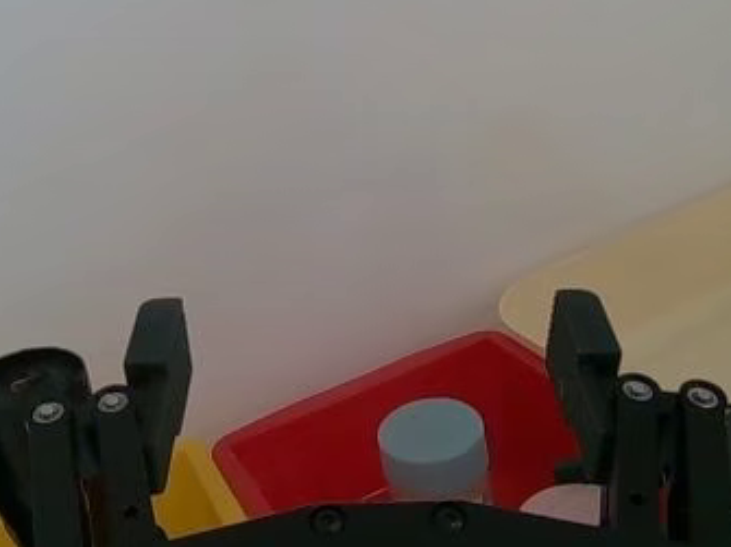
How far is point (492, 452) from me, looking through this camera?
512 millimetres

What's the 3D distance point (502, 120) to point (256, 35)?
171 millimetres

How far apart are point (492, 452) and point (649, 260) in real space, point to point?
182 millimetres

Checking: how far is point (123, 225) from point (468, 473)?
209 millimetres

camera distance: point (97, 131) less than point (502, 120)?
yep

Which one's further back, point (649, 260) or point (123, 225)?
point (649, 260)

depth of point (256, 35)
439 millimetres

Let me know the depth of point (468, 473).
397 millimetres

